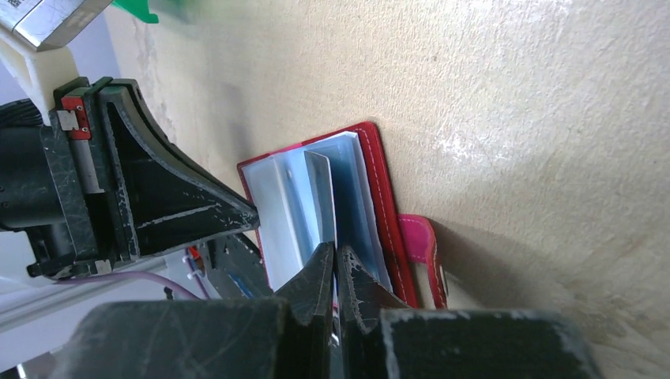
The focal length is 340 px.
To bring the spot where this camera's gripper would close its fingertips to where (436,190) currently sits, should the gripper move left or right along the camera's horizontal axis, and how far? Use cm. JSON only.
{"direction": "right", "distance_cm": 3.7}

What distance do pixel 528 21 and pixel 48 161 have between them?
202 millimetres

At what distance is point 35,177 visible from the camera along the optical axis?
0.554 feet

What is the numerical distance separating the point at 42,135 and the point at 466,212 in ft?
0.614

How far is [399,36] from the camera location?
12.1cm

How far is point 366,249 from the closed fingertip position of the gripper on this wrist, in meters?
0.016

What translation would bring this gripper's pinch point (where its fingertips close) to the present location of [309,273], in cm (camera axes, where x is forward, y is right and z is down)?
(-4.6, -0.8, -0.3)

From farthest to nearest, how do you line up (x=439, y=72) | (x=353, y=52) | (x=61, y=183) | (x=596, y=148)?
(x=61, y=183) → (x=353, y=52) → (x=439, y=72) → (x=596, y=148)

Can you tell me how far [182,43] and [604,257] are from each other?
320 millimetres

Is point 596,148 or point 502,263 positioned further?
point 502,263

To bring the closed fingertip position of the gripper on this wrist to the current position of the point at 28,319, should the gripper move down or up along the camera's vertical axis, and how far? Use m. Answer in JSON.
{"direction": "down", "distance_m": 0.202}

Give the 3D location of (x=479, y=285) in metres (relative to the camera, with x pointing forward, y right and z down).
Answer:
(0.126, 0.051, 0.034)

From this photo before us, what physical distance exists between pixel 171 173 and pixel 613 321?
0.214m

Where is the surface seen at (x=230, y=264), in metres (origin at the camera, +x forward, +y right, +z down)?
(0.360, -0.117, 0.074)

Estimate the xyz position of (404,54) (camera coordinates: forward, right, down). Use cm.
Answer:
(12.1, 2.3, -5.0)

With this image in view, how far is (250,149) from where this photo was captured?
0.811 ft

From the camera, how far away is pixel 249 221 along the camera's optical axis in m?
0.241

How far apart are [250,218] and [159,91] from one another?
0.247 m

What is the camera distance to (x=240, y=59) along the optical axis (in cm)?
21.7

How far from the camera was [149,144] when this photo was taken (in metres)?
0.187

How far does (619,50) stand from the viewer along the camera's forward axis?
7.7 cm

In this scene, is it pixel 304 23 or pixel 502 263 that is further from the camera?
pixel 304 23

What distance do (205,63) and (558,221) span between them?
0.258m

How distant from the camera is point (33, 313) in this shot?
2.046 ft

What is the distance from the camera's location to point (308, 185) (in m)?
0.199

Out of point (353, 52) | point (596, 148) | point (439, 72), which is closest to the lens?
point (596, 148)

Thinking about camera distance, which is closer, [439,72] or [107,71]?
[439,72]
